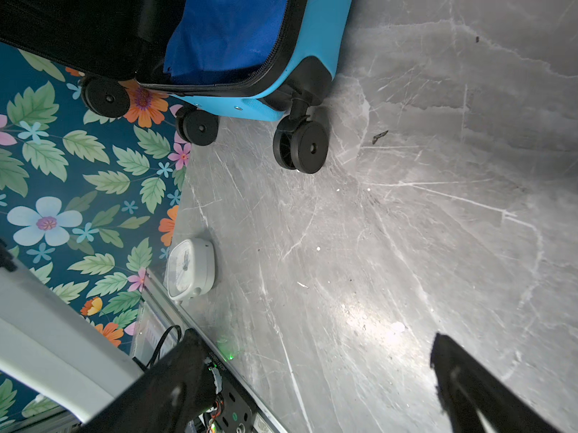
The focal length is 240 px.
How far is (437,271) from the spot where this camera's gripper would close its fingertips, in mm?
180

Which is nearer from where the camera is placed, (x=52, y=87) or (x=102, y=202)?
(x=52, y=87)

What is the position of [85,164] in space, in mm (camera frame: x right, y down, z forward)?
(-375, -92, 496)

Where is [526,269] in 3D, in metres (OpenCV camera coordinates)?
(0.190, 0.040, 0.176)

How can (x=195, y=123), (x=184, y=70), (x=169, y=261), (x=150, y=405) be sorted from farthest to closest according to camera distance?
(x=169, y=261), (x=195, y=123), (x=184, y=70), (x=150, y=405)

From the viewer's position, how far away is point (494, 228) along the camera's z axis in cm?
19.0

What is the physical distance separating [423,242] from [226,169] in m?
0.340

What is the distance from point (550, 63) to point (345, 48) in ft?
0.665

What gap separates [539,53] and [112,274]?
2.487ft

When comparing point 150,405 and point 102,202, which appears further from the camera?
point 102,202

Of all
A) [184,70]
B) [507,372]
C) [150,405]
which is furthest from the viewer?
[184,70]

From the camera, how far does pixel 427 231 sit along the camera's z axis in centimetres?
22.5

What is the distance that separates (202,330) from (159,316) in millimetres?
162

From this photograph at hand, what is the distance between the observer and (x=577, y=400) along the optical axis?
0.156m

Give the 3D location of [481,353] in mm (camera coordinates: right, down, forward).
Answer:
(164, 110, 195)

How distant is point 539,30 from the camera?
17.3 centimetres

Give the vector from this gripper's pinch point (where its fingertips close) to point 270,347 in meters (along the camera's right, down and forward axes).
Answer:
(-0.032, 0.126, 0.260)

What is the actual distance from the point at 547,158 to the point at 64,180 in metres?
0.679

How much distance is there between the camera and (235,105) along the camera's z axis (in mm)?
299

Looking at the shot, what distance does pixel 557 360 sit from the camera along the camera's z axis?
163mm

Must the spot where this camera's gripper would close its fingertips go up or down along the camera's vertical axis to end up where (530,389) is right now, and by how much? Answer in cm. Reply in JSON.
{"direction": "down", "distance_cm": 7.9}

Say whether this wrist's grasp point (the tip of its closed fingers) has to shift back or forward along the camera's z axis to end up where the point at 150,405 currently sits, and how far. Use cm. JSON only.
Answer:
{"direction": "back", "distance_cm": 2.4}

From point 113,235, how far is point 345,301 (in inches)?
20.63

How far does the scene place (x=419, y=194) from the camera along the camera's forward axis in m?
0.231

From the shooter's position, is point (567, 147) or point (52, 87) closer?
point (567, 147)

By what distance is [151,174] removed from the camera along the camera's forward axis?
57.6 cm

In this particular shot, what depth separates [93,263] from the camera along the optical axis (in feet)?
1.820
